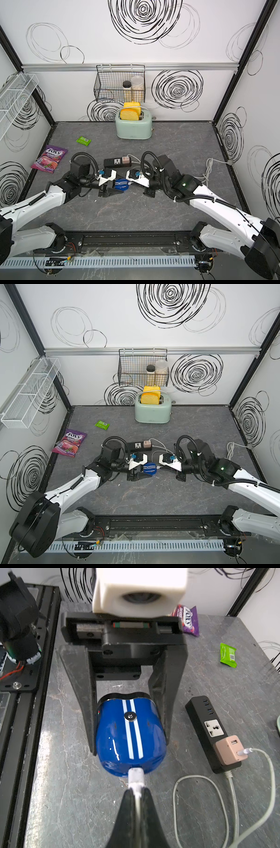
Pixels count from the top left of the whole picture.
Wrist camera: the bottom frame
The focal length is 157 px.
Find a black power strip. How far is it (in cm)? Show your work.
Pixel: (208, 725)
Edges: (199, 740), (223, 728)
Apparent span = √((223 - 199)² + (740 - 728)²) = 27 px
Real span ≈ 5.8 cm
Depth = focal length · real span / apparent span = 157 · 5.8 / 27 = 33.7 cm
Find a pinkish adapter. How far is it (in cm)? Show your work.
Pixel: (228, 750)
Edges: (218, 756), (242, 745)
Apparent span = √((242 - 218)² + (756 - 745)²) = 26 px
Real span ≈ 4.5 cm
Depth = focal length · real span / apparent span = 157 · 4.5 / 26 = 27.2 cm
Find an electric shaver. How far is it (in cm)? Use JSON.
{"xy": [130, 735], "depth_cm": 11.3}
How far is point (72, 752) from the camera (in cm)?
29.5
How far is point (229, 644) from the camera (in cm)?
55.3
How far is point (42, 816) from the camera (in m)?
0.243
